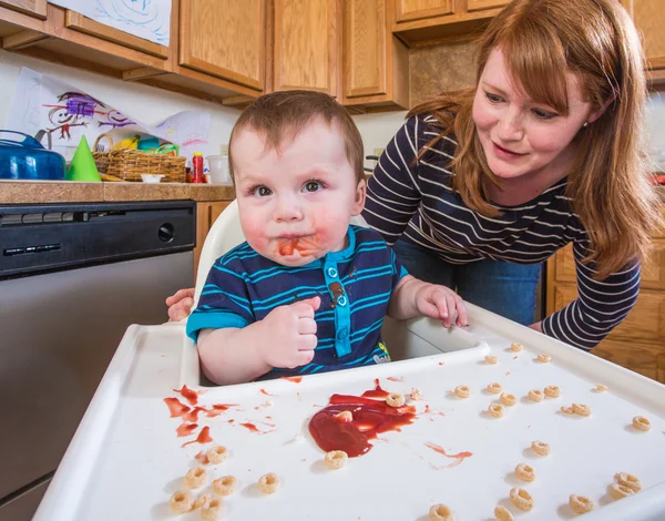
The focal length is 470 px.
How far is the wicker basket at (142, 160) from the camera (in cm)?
190.3
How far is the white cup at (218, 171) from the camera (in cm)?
237.5
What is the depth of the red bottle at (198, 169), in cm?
239.1
